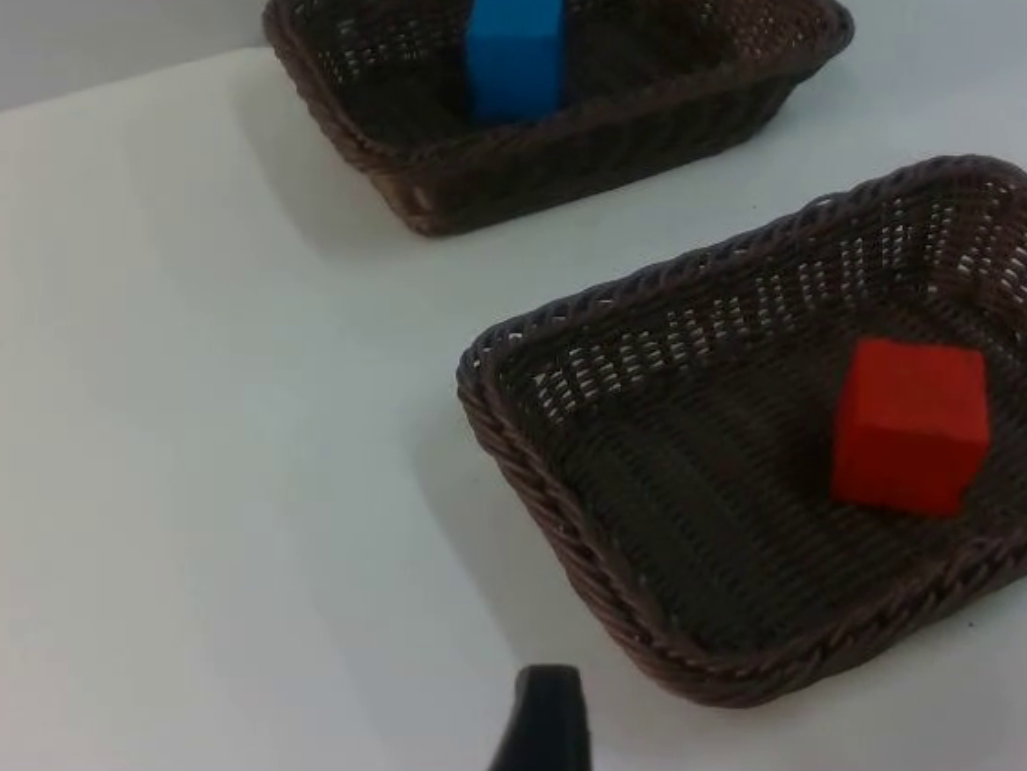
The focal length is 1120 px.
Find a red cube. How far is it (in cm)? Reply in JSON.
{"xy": [910, 414], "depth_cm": 43.4}
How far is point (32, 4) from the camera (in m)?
0.660
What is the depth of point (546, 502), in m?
0.412
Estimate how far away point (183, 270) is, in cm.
59.6
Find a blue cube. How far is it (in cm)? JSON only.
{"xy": [517, 24], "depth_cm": 60.9}
